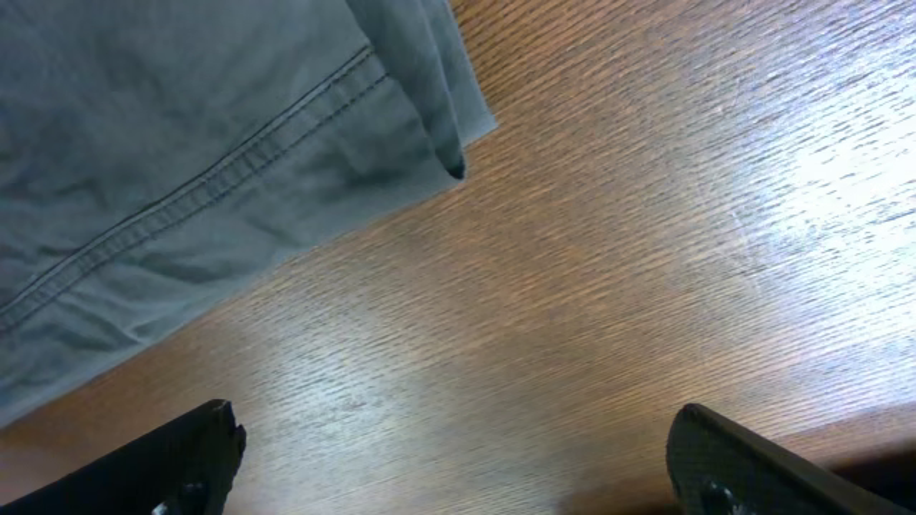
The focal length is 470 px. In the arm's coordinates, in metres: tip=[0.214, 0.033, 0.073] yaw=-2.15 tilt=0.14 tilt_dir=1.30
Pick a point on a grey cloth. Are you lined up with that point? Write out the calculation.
Grey cloth: at (226, 126)
Spot straight below the gripper: (486, 243)
Gap right in the picture ~ -0.083 m
Gap up in the picture ~ 0.044 m
Picture right, in the arm's axes = (cos(yaw), sin(yaw)) = (cos(-2.15), sin(-2.15)) = (-0.547, -0.837)
Picture up, in the arm's axes = (-sin(yaw), cos(yaw)) = (0.837, -0.547)
Move = gap right * picture right + gap up * picture up = -0.083 * (-0.547, -0.837) + 0.044 * (0.837, -0.547) = (0.082, 0.045) m
New position = tip + move = (0.214, 0.033) + (0.082, 0.045) = (0.296, 0.078) m
Length of the move = sqrt(0.082**2 + 0.045**2) = 0.094 m
Lined up (within 0.02 m)? 0.094 >= 0.02, so no
